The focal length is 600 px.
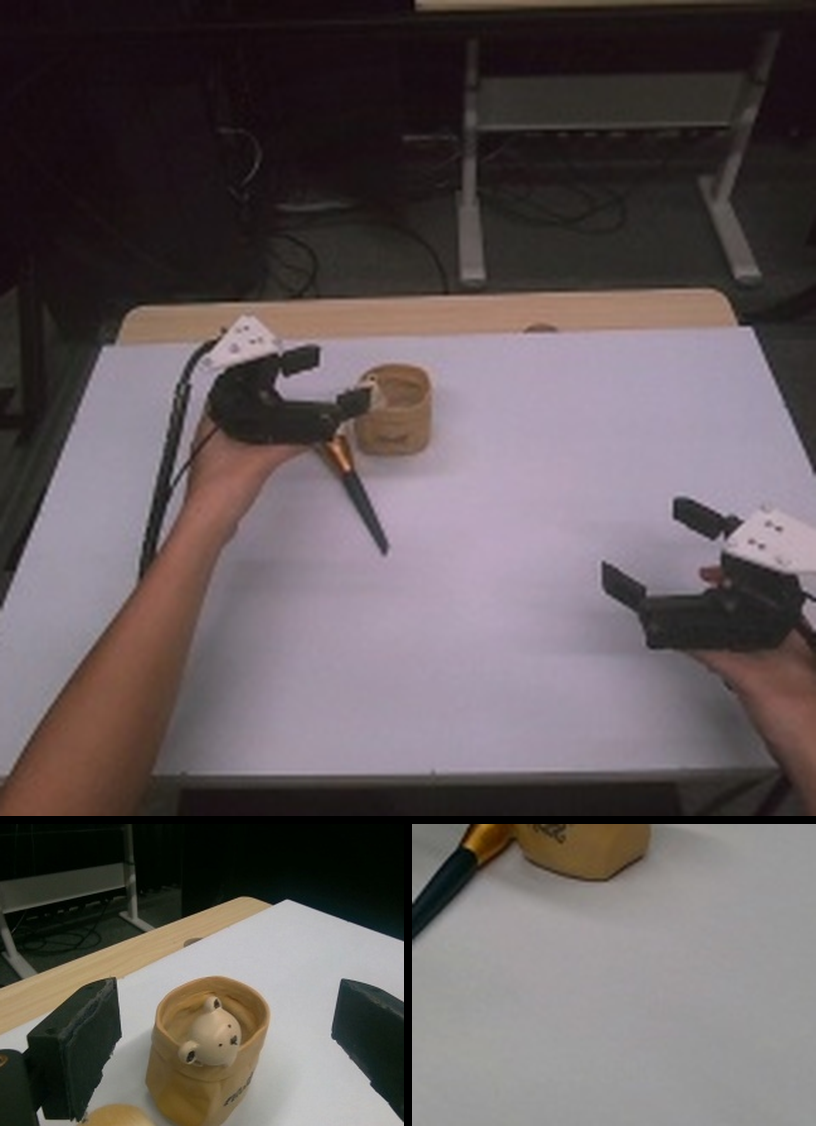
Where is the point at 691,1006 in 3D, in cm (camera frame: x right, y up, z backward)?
(3.3, -1.3, -26.6)

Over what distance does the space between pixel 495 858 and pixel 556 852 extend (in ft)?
0.193

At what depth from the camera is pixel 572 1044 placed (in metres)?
0.250

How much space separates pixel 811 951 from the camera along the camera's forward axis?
29.3 centimetres

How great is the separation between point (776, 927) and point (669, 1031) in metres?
0.097

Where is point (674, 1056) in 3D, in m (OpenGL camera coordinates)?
(0.024, -0.032, -0.243)

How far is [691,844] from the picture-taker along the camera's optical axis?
0.392 m

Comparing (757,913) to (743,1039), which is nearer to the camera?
(743,1039)

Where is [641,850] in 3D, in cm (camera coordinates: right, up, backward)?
(1.7, 7.8, -36.8)

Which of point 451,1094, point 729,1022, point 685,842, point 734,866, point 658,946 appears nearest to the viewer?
point 451,1094

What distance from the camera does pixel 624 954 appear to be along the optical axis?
299mm

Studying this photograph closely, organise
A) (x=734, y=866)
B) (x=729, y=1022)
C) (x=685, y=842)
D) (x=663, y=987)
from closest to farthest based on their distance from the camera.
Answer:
(x=729, y=1022) → (x=663, y=987) → (x=734, y=866) → (x=685, y=842)

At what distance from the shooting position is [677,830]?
1.350 feet

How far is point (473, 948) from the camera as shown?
0.308m

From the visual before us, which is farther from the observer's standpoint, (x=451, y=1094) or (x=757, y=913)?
(x=757, y=913)

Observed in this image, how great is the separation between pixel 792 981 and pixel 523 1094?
0.131 metres

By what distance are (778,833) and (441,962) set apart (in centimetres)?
23.9

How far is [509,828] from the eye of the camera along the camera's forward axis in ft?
1.286

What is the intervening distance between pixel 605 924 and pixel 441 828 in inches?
7.45

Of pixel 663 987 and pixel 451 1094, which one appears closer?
pixel 451 1094

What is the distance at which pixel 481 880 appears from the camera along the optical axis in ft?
1.205

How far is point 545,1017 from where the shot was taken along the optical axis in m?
0.265

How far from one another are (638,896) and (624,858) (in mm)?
31
